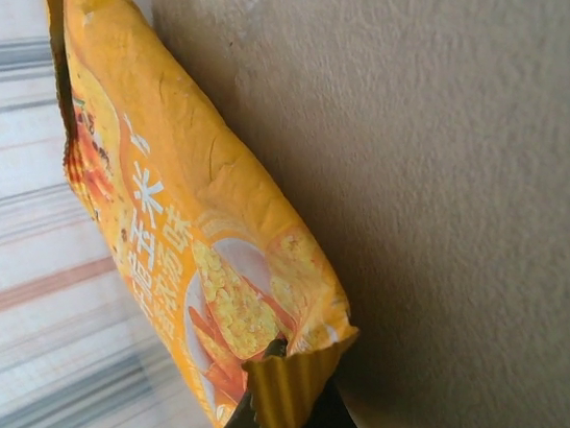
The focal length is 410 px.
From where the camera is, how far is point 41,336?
52.9cm

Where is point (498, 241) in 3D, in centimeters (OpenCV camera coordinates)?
(2.4, 0.3, 4.5)

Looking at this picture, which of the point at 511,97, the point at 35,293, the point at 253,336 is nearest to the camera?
the point at 511,97

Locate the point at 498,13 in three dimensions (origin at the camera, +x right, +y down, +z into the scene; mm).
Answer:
(20, -19, 38)

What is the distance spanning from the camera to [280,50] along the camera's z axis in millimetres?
69

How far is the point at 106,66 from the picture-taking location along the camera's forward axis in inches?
3.65

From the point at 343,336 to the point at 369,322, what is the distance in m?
0.012

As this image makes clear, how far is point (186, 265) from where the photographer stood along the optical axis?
4.20 inches

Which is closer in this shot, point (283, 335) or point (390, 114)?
point (390, 114)

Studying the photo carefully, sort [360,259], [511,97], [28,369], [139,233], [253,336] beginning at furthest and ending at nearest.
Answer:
[28,369], [139,233], [253,336], [360,259], [511,97]

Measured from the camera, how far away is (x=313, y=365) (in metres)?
0.061

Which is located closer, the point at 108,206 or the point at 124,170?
the point at 124,170

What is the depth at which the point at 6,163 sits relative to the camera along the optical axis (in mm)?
350

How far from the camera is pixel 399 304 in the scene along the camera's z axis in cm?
6.3

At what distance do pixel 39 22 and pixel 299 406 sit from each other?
0.335m

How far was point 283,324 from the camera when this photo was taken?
0.083 m

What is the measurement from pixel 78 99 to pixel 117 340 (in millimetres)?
603

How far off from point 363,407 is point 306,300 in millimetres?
31

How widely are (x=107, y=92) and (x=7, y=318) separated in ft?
1.622

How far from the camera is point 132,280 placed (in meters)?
0.155

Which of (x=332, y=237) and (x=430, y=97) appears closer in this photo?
(x=430, y=97)

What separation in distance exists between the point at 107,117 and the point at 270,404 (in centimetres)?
8.2

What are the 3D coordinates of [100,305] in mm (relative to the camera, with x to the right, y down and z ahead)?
(-250, 124, 552)
